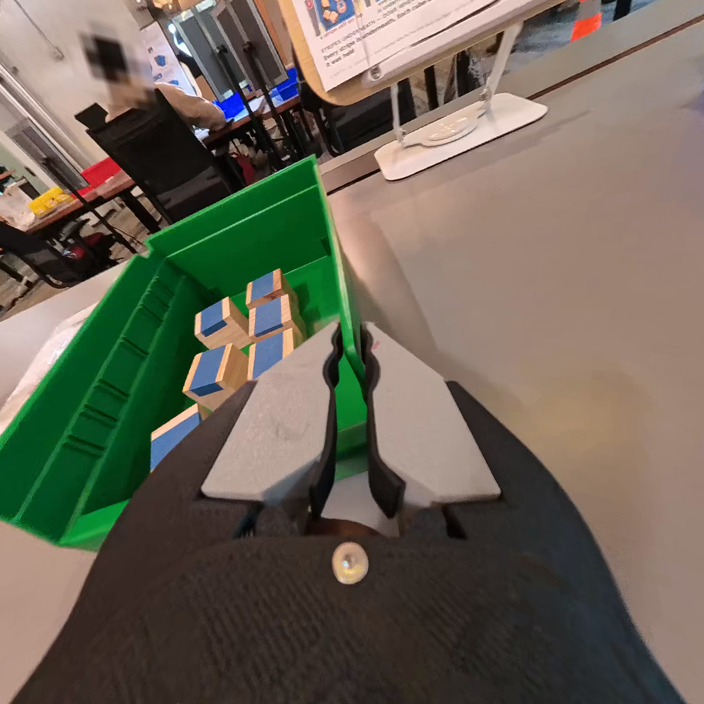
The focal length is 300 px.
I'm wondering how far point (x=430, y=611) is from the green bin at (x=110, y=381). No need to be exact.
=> Approximately 278 millimetres.
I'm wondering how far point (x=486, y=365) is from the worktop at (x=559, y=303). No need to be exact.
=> Approximately 71 millimetres.
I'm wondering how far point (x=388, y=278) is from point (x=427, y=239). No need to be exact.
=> Approximately 64 millimetres.
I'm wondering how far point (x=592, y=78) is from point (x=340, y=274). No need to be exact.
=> Approximately 538 millimetres.
